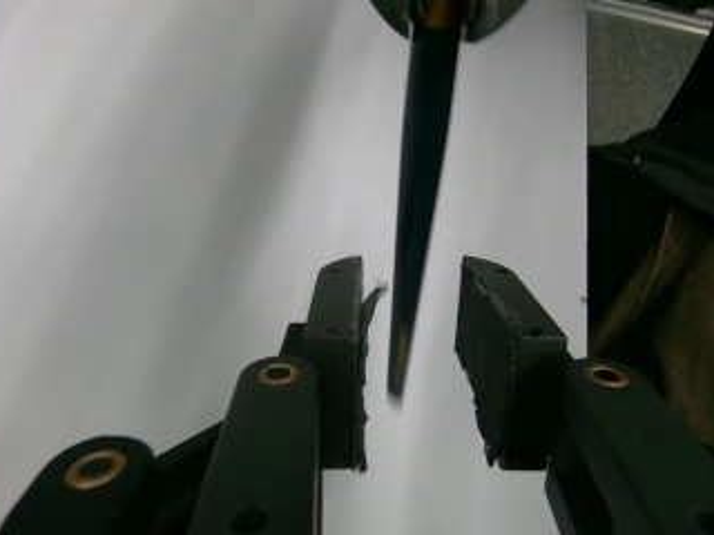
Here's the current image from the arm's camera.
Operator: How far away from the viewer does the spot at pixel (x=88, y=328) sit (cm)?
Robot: 17.7
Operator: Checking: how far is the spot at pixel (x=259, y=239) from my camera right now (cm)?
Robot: 19.4
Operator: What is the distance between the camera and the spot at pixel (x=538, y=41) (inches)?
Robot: 9.6
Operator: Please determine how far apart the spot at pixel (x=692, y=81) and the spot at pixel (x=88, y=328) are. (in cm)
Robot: 48.3
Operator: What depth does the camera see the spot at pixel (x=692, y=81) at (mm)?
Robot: 404
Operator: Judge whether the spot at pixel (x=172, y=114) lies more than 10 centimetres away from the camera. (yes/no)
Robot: yes
